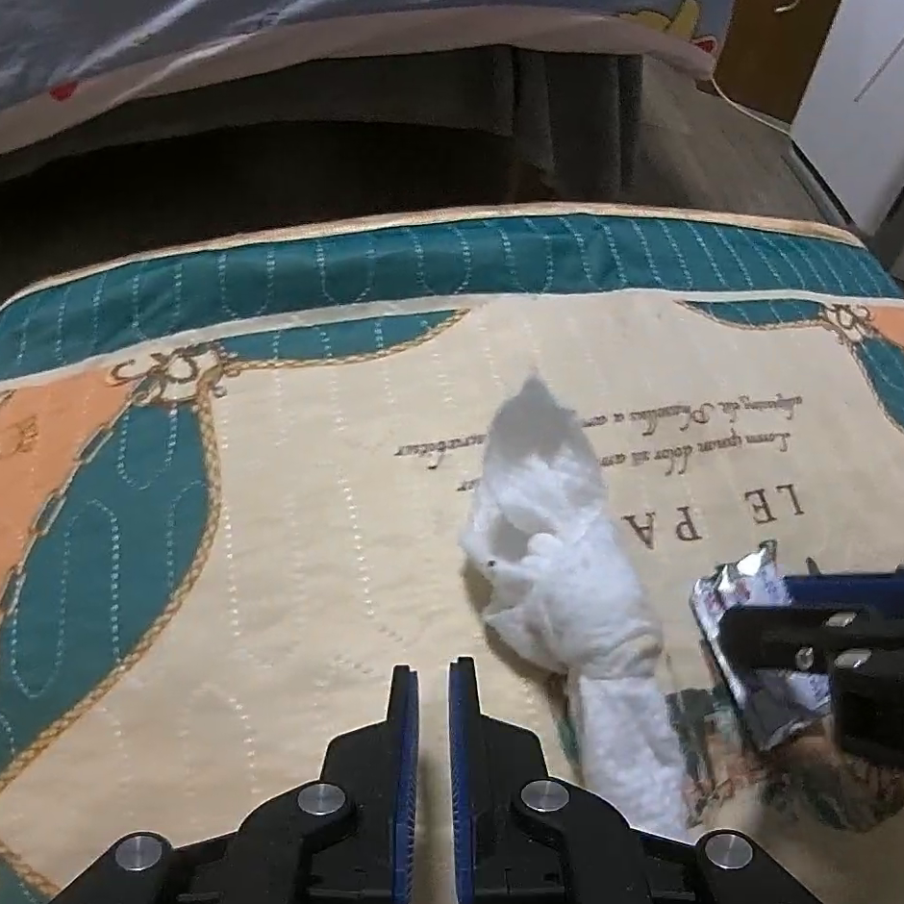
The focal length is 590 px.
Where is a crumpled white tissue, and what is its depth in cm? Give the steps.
Location: (564, 566)
Endpoints: (505, 645), (646, 592)
Size in pixels = sqrt((646 - 505)**2 + (645 - 592)**2) = 151 px
True size ~ 3.9 cm
Distance = focal length * true size / size in pixels = 590 * 3.9 / 151 = 15.2 cm
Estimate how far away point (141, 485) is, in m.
0.17
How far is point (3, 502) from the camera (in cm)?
16.8
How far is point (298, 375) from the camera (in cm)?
19.9
